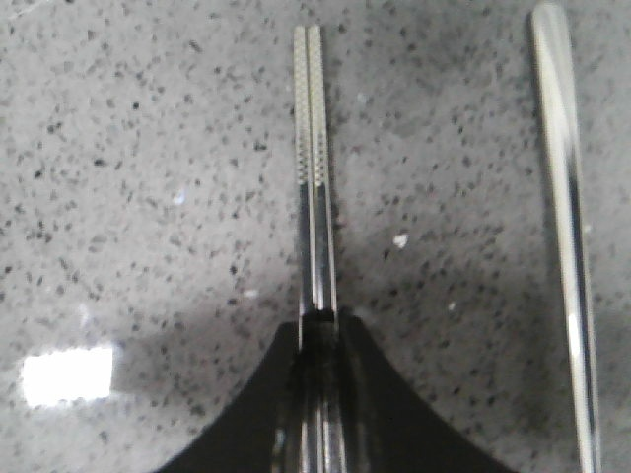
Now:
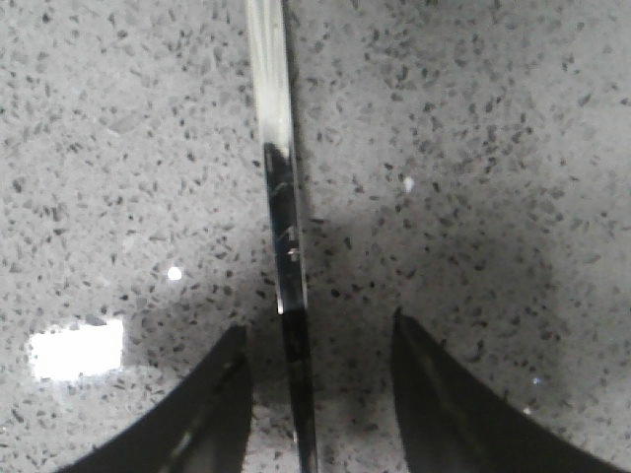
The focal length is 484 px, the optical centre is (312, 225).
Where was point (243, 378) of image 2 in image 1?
on the gripper
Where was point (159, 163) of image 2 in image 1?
[438, 165]
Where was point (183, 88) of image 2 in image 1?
[467, 96]
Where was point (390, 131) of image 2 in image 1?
out of view
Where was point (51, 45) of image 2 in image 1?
[348, 51]
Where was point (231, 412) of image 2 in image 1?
on the gripper
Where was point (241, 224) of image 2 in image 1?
[512, 227]
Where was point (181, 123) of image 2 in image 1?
[463, 129]
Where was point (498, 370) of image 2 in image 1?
out of view
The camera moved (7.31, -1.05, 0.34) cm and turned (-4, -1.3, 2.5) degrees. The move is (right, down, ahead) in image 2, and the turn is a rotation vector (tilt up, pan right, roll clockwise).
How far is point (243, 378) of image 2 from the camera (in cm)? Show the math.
In image 1: it moves with the camera, so can't triangulate
Depth by eye ~ 9.8 cm
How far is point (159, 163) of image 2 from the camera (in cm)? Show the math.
In image 1: (438, 165)
Lens distortion: small
Corrected for the turn = (438, 165) rotated by (4, 1.3, -2.5) degrees = (448, 124)
Shift in x = 448 - 159 = 289 px
Pixels from centre = 448 - 312 = 136 px
Depth = (focal length * move right - pixels from centre * move ahead) / shift = (484 * 7.31 - 136 * 0.34) / 289 = (3538.04 - 46.24) / 289 = 3491.8 / 289 = 12.1 cm
